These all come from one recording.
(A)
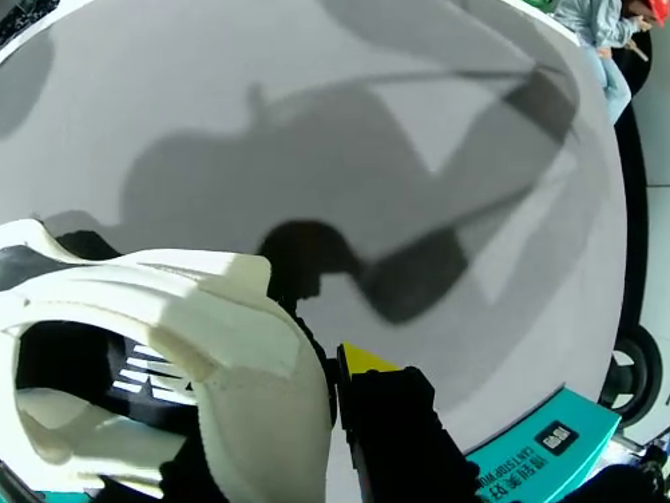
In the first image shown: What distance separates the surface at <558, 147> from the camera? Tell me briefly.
The scene depth at the surface at <558, 147> is 10.5 inches.
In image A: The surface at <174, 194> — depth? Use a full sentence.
From where the picture was taken, the surface at <174, 194> is about 7.0 inches away.
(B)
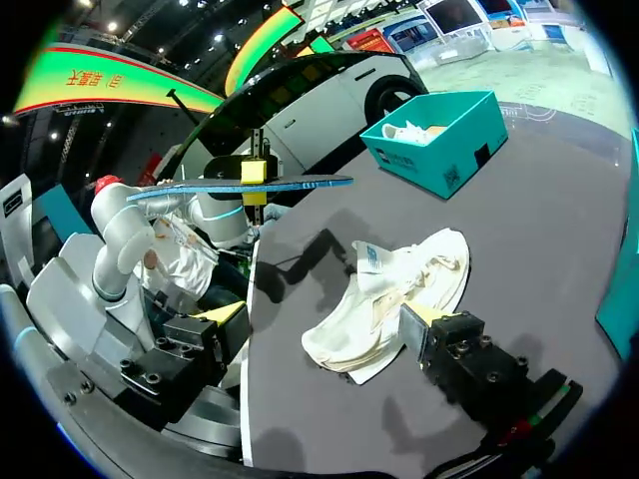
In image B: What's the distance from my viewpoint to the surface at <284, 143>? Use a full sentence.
The surface at <284, 143> appears at a camera distance of 94.9 inches.
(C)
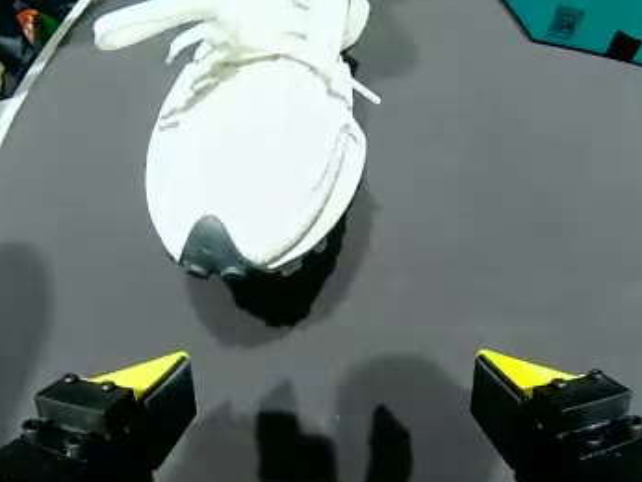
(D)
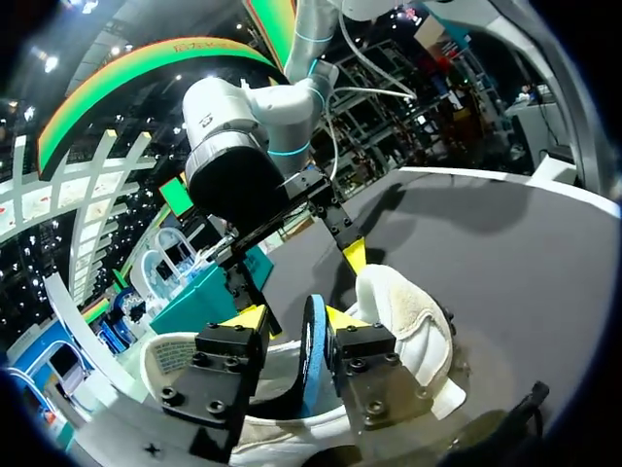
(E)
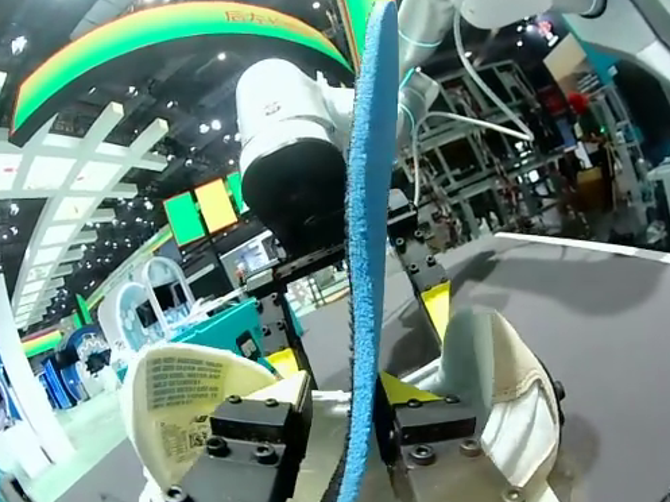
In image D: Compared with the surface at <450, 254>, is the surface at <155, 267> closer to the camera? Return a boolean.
False
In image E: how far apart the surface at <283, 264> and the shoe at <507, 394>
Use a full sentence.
The vector from the surface at <283, 264> to the shoe at <507, 394> has a length of 6.7 inches.
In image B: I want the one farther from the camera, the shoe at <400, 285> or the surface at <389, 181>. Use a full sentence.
As for the shoe at <400, 285> and the surface at <389, 181>, the farther away is the surface at <389, 181>.
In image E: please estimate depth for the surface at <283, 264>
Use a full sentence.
The distance from the camera to the surface at <283, 264> is 8.3 inches.
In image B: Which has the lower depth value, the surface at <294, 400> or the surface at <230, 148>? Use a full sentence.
From the camera's viewpoint, the closer of the surface at <294, 400> and the surface at <230, 148> is the surface at <294, 400>.
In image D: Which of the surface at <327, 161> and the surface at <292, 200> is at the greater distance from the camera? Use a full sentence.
Depth comparison of the surface at <327, 161> and the surface at <292, 200>: the farther is the surface at <327, 161>.
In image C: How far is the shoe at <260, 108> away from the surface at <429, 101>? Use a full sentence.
Measured point to point, the shoe at <260, 108> and the surface at <429, 101> are 9.3 inches apart.
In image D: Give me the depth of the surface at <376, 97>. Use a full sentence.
The image puts the surface at <376, 97> at a depth of 72.2 inches.
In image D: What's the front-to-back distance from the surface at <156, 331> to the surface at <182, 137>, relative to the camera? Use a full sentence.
With the surface at <156, 331> set to zero depth, the surface at <182, 137> sits at 182.4 inches.
